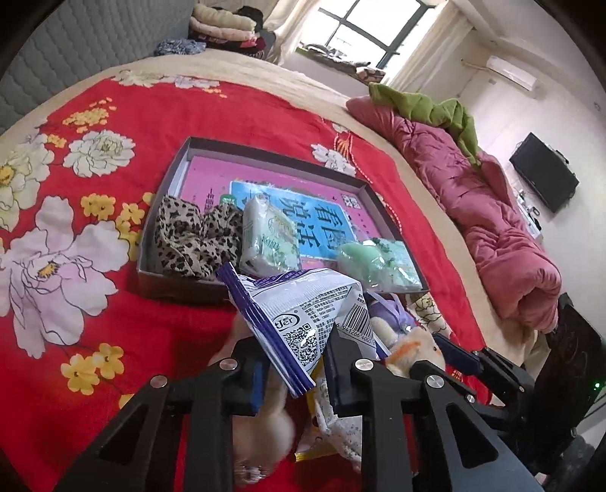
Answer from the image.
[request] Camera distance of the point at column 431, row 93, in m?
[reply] About 2.223 m
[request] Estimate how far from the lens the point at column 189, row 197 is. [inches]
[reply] About 9.1 in
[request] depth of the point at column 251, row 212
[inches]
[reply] About 7.8 in
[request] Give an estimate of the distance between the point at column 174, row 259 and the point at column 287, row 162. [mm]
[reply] About 253 mm
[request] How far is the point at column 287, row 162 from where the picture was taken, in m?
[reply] About 0.332 m
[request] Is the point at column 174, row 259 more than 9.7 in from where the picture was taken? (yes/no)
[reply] No
